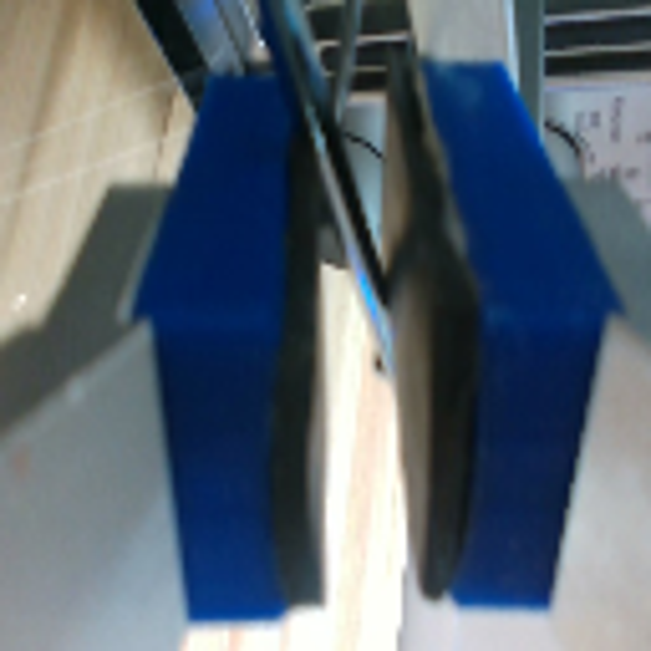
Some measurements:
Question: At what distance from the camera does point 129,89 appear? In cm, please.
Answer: 19.6 centimeters

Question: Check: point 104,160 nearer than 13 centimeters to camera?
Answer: no

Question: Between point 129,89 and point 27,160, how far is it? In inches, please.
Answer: 1.7 inches

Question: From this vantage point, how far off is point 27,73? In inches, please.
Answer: 6.4 inches

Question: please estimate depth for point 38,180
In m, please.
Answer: 0.167 meters

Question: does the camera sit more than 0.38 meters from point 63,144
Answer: no

